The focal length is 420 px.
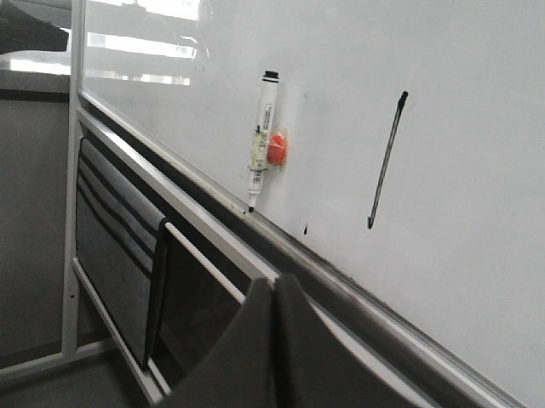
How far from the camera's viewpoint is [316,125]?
1.177ft

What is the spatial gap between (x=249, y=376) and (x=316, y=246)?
0.31 metres

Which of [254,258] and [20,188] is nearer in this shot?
[254,258]

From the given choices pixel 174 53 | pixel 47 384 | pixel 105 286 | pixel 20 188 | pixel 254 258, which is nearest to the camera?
pixel 254 258

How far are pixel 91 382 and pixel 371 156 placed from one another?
1.16 m

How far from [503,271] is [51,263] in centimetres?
103.1

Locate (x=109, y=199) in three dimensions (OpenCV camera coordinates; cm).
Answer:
(-30.1, 0.8, 75.8)

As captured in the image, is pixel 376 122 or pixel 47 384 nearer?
pixel 376 122

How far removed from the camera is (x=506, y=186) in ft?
0.81

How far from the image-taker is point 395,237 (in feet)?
1.01

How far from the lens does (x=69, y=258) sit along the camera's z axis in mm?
1011

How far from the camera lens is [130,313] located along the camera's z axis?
0.72 metres

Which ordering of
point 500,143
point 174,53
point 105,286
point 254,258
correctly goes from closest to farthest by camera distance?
point 500,143
point 254,258
point 174,53
point 105,286

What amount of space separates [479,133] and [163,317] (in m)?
0.56

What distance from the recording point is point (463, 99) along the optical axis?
0.26 meters

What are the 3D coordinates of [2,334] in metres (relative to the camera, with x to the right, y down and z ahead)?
(-0.667, 0.340, 1.024)

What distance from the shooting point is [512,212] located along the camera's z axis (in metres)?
0.24

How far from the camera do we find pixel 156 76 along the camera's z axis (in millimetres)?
585

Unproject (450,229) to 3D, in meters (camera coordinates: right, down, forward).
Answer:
(0.114, 0.022, 0.275)

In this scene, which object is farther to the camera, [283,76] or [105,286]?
[105,286]

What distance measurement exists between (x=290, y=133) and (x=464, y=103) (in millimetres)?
161

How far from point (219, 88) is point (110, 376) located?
3.391 feet

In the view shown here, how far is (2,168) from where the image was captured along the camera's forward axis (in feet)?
2.86
